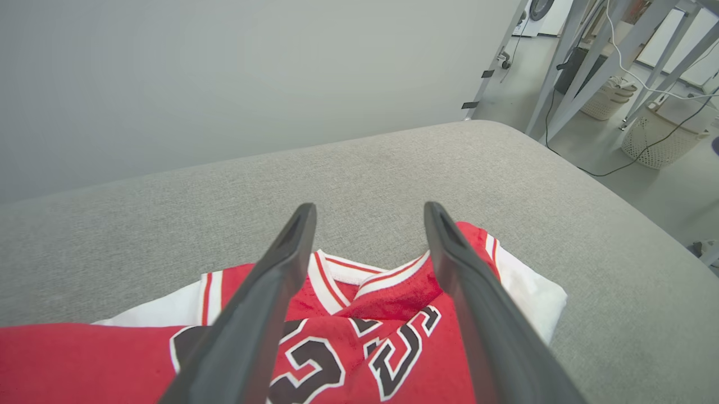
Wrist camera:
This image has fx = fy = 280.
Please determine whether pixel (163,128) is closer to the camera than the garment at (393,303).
no
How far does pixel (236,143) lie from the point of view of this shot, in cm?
Depth: 54.8 cm.
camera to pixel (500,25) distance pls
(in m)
Its depth is about 0.652 m.
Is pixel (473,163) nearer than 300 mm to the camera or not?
no
